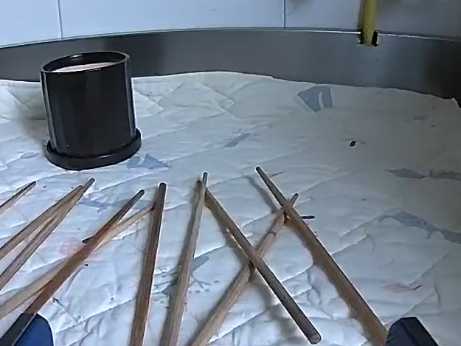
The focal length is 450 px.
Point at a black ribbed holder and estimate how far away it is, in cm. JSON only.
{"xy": [84, 88], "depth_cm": 44.9}
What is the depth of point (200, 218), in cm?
38.0
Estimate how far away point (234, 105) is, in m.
0.613
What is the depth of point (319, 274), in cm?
31.5
